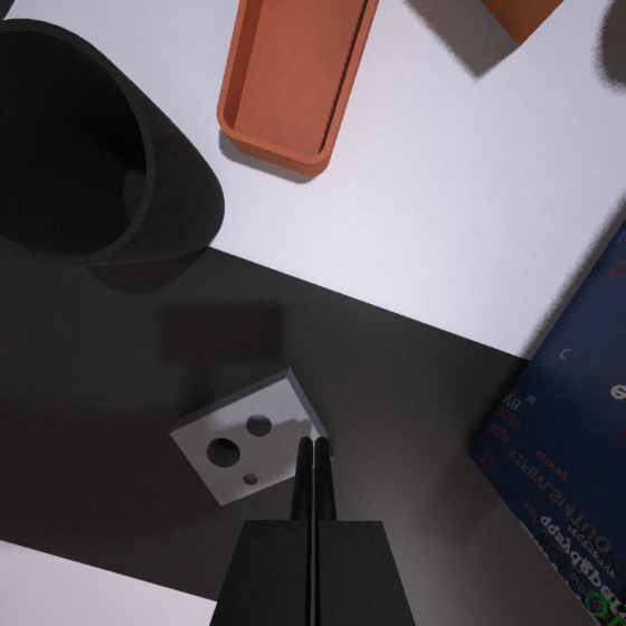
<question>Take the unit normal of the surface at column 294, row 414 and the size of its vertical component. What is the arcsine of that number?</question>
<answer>90°</answer>
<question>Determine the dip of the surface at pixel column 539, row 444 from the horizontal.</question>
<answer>90°</answer>
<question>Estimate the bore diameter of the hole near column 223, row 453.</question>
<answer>21 millimeters</answer>
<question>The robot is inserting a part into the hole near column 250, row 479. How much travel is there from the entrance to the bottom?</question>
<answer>3 millimeters</answer>
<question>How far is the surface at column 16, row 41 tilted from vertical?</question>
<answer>0°</answer>
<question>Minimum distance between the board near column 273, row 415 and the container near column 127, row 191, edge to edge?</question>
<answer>82 millimeters</answer>
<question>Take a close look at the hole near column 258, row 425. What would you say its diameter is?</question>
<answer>15 millimeters</answer>
